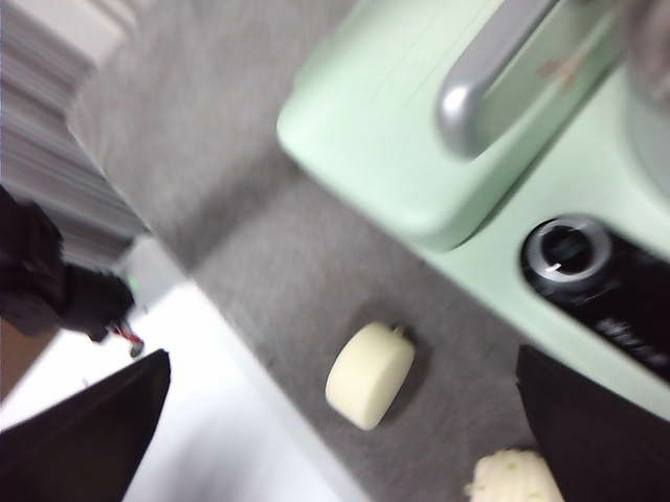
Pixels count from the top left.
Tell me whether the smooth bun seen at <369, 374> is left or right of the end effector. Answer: Right
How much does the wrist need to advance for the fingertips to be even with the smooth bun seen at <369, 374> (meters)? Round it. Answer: 0.14 meters
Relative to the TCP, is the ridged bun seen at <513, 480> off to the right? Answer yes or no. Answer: Yes
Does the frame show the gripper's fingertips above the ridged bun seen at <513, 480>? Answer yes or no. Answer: Yes
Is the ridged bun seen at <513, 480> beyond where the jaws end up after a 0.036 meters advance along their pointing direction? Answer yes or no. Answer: Yes
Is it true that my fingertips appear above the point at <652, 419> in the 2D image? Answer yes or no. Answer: Yes
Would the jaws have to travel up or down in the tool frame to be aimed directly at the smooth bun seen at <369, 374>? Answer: Down
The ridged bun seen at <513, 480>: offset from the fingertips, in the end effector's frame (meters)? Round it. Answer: 0.09 meters right, 0.13 meters down and 0.08 meters forward
